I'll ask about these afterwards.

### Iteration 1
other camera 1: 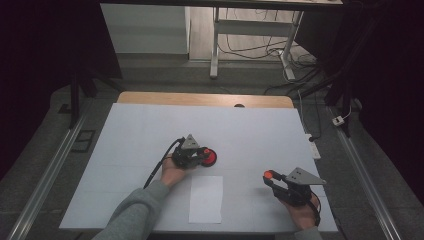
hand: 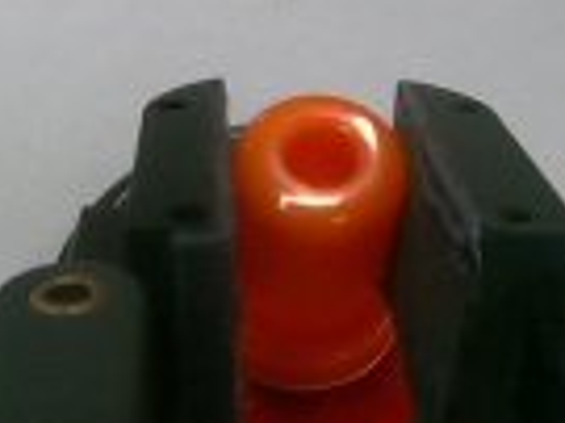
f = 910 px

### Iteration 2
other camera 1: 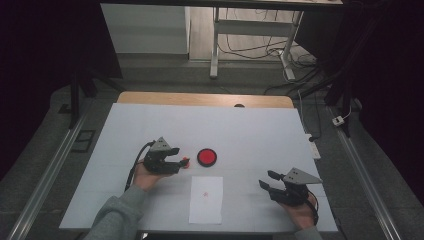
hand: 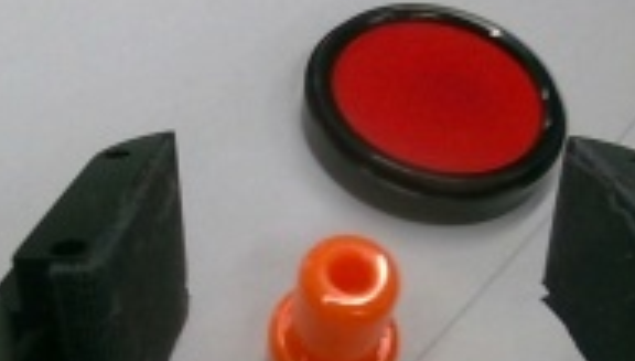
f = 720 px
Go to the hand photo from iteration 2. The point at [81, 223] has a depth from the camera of 8 centimeters.
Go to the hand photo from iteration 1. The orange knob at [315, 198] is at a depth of 9 centimeters.
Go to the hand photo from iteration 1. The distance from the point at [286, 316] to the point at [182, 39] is 8 centimeters.
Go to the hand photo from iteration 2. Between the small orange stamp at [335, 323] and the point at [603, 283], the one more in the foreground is the point at [603, 283].
